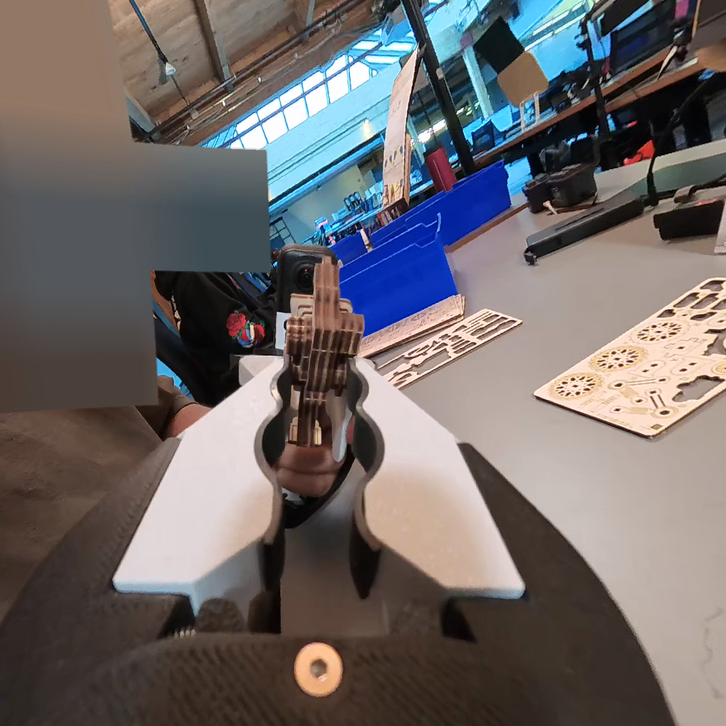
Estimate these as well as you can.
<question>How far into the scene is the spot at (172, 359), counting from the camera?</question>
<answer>About 1.20 m</answer>
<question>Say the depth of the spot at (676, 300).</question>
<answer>About 0.34 m</answer>
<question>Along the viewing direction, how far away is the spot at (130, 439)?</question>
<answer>About 0.27 m</answer>
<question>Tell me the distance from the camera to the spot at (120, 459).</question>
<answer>About 0.25 m</answer>
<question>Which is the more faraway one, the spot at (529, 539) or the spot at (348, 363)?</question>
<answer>The spot at (348, 363)</answer>
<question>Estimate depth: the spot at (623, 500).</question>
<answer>About 0.21 m</answer>
